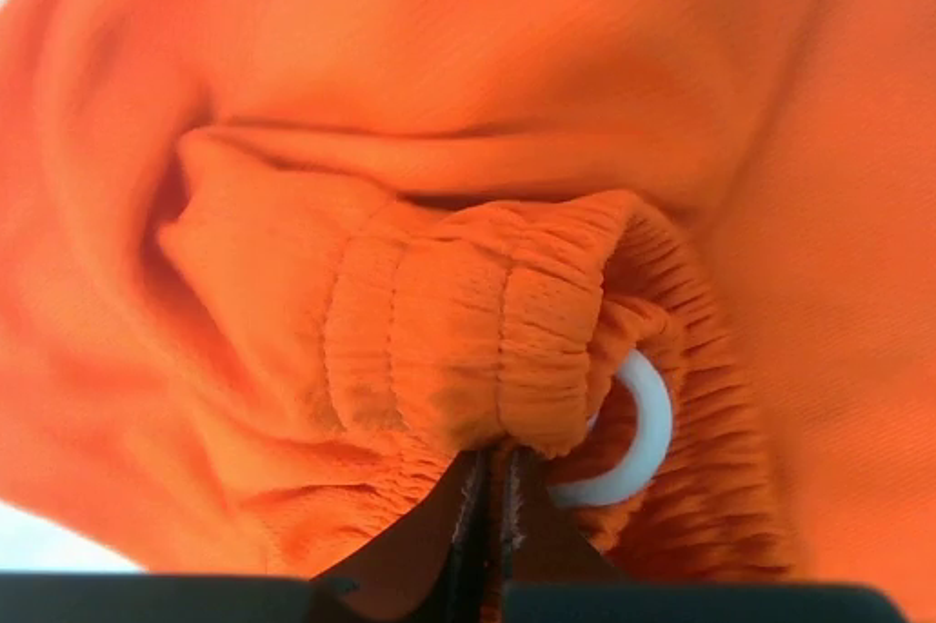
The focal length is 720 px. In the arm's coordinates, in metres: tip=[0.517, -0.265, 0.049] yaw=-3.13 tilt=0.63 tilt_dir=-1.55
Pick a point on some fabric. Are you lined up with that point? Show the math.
Fabric: at (322, 209)
Where the gripper would land, going straight down: (498, 447)
Offset right in the picture ≈ -0.031 m
Offset up in the picture ≈ 0.049 m
Picture right, in the arm's axes = (cos(yaw), sin(yaw)) = (cos(-3.13), sin(-3.13)) = (-1.000, -0.012)
Picture up, in the arm's axes = (-sin(yaw), cos(yaw)) = (0.012, -1.000)
Move = offset right × picture right + offset up × picture up = -0.031 × (-1.000, -0.012) + 0.049 × (0.012, -1.000) = (0.032, -0.049) m
Goal = tip + move = (0.517, -0.265) + (0.032, -0.049) = (0.549, -0.314) m
Length of the move = √(0.032² + (-0.049)²) = 0.059 m
Lined up (within 0.02 m)? 0.059 ≥ 0.02, so no
